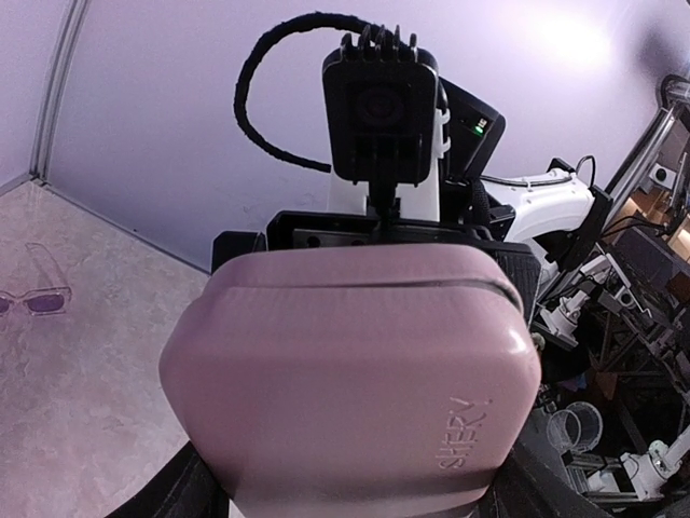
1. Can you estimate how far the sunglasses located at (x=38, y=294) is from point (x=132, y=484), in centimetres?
My estimate is 27.9 cm.
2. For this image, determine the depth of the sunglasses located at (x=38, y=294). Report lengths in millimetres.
The depth is 388 mm.
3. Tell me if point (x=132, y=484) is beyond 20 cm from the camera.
yes
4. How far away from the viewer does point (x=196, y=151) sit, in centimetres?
59.7 cm or so.
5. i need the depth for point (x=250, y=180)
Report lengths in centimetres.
I'd estimate 62.4 cm.
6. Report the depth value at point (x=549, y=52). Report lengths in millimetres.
Its depth is about 499 mm.
